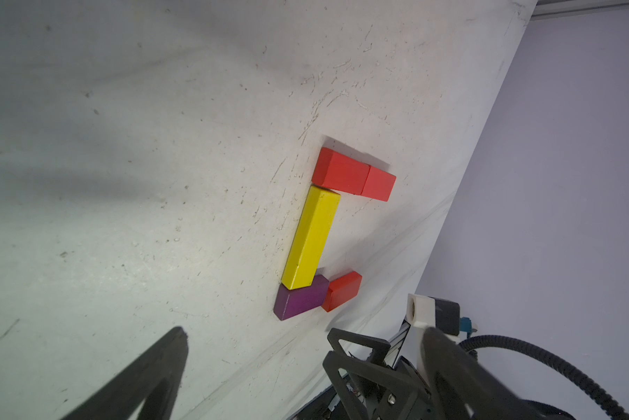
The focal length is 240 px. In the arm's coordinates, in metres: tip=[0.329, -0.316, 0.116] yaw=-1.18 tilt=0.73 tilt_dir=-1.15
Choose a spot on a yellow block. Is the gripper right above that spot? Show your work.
Yellow block: at (323, 200)
Going straight down, the gripper lands at: (213, 240)
Error right in the picture ~ 0.090 m
Error up in the picture ~ 0.005 m
Picture right, in the arm's axes = (cos(yaw), sin(yaw)) = (cos(-1.18), sin(-1.18)) = (0.381, -0.925)
Picture up, in the arm's axes = (-sin(yaw), cos(yaw)) = (0.925, 0.381)
Move = error right * picture right + error up * picture up = 0.090 * (0.381, -0.925) + 0.005 * (0.925, 0.381) = (0.039, -0.081) m
Target = tip + move = (0.329, -0.316) + (0.039, -0.081) = (0.368, -0.397) m
Distance to move = sqrt(0.039**2 + (-0.081)**2) = 0.090 m
Lined up (within 0.02 m)? 0.090 >= 0.02, so no
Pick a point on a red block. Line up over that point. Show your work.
Red block: at (339, 174)
Going straight down, the gripper lands at: (213, 240)
Error right in the picture ~ 0.106 m
Error up in the picture ~ 0.023 m
Picture right, in the arm's axes = (cos(yaw), sin(yaw)) = (cos(-1.18), sin(-1.18)) = (0.381, -0.925)
Picture up, in the arm's axes = (-sin(yaw), cos(yaw)) = (0.925, 0.381)
Move = error right * picture right + error up * picture up = 0.106 * (0.381, -0.925) + 0.023 * (0.925, 0.381) = (0.062, -0.089) m
Target = tip + move = (0.329, -0.316) + (0.062, -0.089) = (0.391, -0.405) m
Distance to move = sqrt(0.062**2 + (-0.089)**2) = 0.108 m
Lined up already (within 0.02 m)? 0.108 >= 0.02, so no
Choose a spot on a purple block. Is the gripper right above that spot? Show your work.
Purple block: at (297, 301)
Going straight down, the gripper lands at: (213, 240)
Error right in the picture ~ 0.061 m
Error up in the picture ~ -0.086 m
Picture right, in the arm's axes = (cos(yaw), sin(yaw)) = (cos(-1.18), sin(-1.18)) = (0.381, -0.925)
Picture up, in the arm's axes = (-sin(yaw), cos(yaw)) = (0.925, 0.381)
Move = error right * picture right + error up * picture up = 0.061 * (0.381, -0.925) + (-0.086) * (0.925, 0.381) = (-0.056, -0.089) m
Target = tip + move = (0.329, -0.316) + (-0.056, -0.089) = (0.273, -0.405) m
Distance to move = sqrt((-0.056)**2 + (-0.089)**2) = 0.105 m
Lined up (within 0.02 m)? 0.105 >= 0.02, so no
